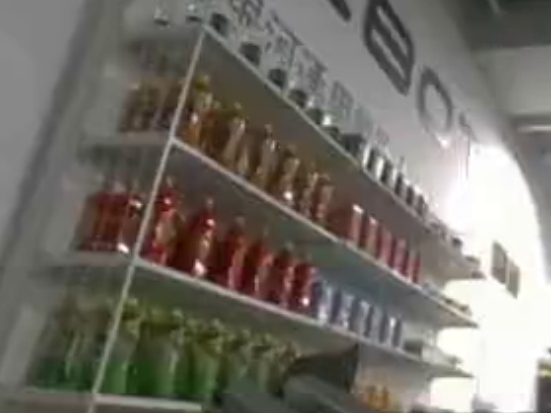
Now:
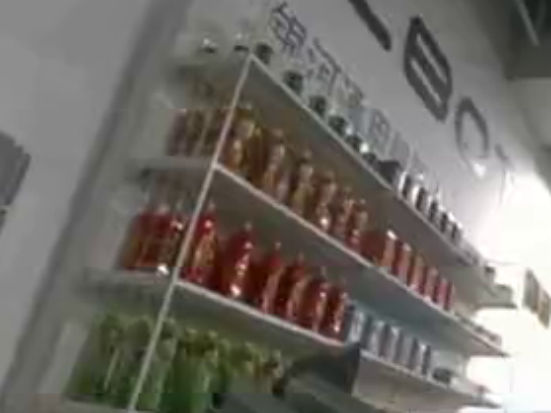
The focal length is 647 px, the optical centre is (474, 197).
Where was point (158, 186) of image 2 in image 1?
[113, 163]
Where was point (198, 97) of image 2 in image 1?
[152, 71]
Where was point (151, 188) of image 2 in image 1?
[105, 165]
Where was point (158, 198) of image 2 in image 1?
[114, 176]
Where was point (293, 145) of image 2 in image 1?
[253, 119]
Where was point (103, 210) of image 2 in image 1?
[56, 190]
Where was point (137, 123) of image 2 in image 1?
[87, 99]
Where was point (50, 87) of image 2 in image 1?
out of view
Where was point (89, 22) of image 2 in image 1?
out of view
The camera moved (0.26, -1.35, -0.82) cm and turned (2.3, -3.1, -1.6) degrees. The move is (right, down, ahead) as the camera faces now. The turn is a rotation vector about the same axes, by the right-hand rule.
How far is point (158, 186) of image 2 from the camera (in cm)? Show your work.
Match in image 1: (113, 163)
Lens distortion: small
Corrected for the turn = (113, 163) rotated by (-2.3, 3.1, 1.6) degrees = (159, 180)
Parallax in y = 180 − 186 = -6 px, too small to triangulate
Estimated depth ≈ 150.4 cm
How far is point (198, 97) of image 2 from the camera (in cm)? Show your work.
Match in image 1: (152, 71)
Lens distortion: small
Corrected for the turn = (152, 71) rotated by (-2.3, 3.1, 1.6) degrees = (200, 92)
Parallax in y = 92 − 97 = -5 px, too small to triangulate
Estimated depth ≈ 159.3 cm
